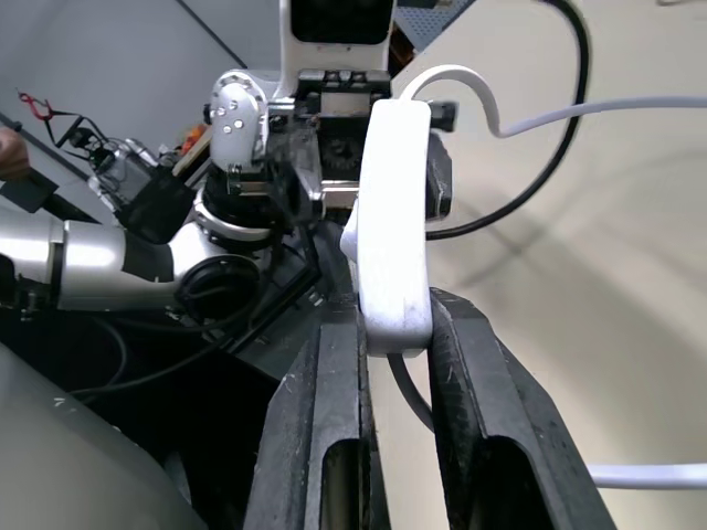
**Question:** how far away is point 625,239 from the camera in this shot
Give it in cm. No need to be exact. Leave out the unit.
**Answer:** 23

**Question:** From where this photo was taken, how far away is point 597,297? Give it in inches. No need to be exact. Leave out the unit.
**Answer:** 9

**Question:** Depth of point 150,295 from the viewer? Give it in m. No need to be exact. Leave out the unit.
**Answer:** 0.33

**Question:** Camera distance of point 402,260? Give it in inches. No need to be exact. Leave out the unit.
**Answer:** 3

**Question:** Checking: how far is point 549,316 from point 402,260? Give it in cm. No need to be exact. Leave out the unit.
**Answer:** 19

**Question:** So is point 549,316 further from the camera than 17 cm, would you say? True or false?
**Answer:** true

